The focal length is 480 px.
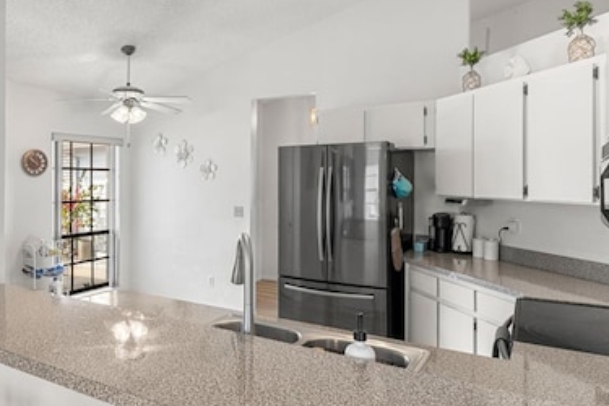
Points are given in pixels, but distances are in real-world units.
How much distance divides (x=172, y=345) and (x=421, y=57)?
3710 millimetres

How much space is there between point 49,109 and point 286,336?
438cm

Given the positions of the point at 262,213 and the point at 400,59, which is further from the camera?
the point at 262,213

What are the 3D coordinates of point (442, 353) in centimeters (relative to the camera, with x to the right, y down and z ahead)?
(45, 49, 168)

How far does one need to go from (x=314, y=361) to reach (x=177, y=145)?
501 centimetres

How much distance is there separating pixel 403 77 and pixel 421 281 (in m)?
1.84

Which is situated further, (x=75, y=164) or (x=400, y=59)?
(x=75, y=164)

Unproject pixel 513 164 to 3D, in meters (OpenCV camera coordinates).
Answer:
(1.23, -0.24, 3.05)

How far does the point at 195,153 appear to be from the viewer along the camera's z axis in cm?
563

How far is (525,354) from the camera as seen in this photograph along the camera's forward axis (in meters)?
1.55

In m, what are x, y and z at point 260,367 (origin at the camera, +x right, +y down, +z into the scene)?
(-0.10, 0.36, 1.06)

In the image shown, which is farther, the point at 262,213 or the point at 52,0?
the point at 262,213

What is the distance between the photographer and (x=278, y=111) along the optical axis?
21.9ft

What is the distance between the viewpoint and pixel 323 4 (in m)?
4.42

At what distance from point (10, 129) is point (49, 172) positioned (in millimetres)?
643

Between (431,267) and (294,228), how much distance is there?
1.09 m

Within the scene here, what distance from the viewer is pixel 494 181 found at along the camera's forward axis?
126 inches

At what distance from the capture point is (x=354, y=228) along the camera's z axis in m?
3.64

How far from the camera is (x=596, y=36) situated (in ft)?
9.18

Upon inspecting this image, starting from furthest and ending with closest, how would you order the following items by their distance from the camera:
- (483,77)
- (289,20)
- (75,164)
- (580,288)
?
(75,164) > (289,20) > (483,77) > (580,288)

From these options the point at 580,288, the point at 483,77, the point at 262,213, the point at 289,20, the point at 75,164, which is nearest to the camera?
the point at 580,288

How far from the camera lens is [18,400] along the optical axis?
4.71 ft

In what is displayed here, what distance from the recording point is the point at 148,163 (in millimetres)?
5984
